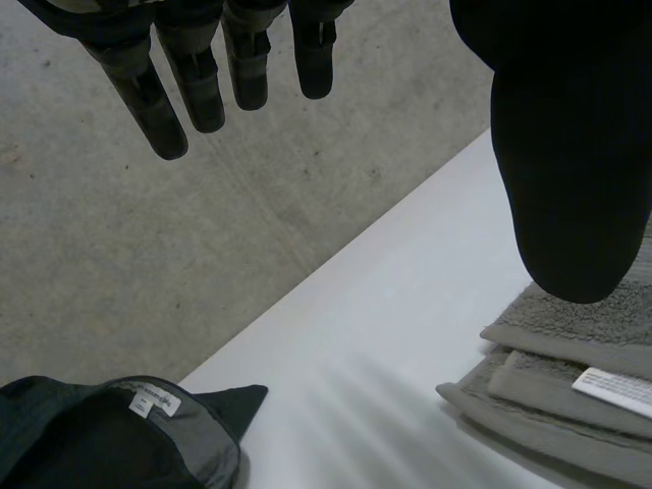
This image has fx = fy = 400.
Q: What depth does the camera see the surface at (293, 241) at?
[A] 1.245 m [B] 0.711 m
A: [B]
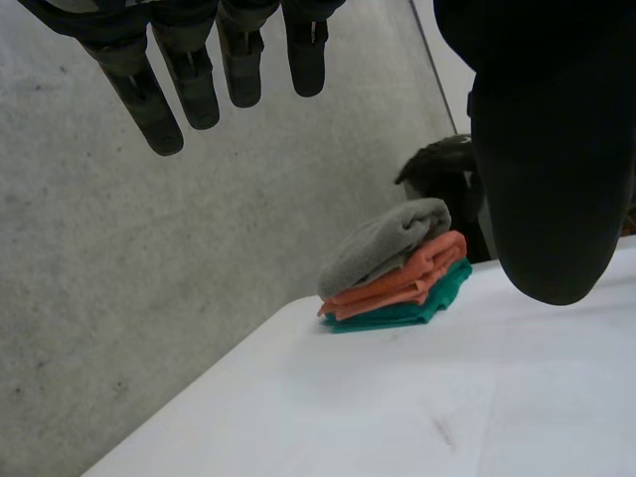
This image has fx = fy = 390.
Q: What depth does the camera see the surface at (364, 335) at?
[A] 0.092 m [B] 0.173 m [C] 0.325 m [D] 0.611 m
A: [D]
